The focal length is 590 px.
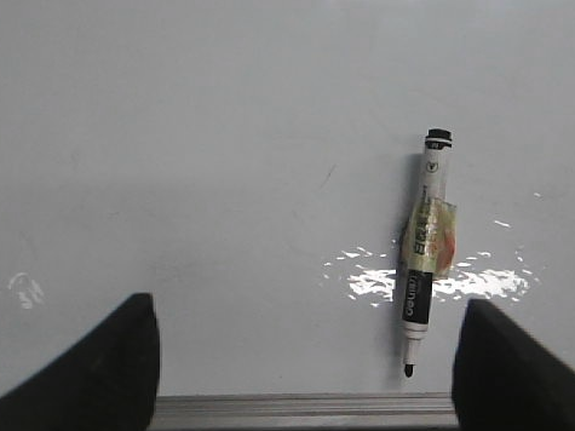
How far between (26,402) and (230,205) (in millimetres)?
281

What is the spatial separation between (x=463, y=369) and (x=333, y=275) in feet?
0.806

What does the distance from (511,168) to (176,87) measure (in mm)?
209

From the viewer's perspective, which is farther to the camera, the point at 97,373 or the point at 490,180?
the point at 490,180

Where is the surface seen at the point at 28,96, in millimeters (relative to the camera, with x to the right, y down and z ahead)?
(-154, -71, 360)

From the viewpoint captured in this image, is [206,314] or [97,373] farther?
[206,314]

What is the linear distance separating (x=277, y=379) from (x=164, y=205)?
0.398 feet

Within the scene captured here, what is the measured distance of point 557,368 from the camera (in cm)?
8.8

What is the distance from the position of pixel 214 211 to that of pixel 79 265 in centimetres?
8.4

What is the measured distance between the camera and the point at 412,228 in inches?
13.25

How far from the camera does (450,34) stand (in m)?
0.358

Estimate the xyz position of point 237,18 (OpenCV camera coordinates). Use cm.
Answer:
(-3.1, -12.0, 36.0)

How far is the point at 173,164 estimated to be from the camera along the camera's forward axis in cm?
35.9

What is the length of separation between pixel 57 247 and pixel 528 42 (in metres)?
0.308

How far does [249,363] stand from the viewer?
0.355 m

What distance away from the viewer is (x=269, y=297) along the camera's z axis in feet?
1.168

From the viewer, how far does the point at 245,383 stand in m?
0.356

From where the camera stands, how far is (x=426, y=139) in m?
0.334

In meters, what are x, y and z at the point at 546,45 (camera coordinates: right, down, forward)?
(0.160, -0.105, 0.357)

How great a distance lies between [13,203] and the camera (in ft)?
1.176
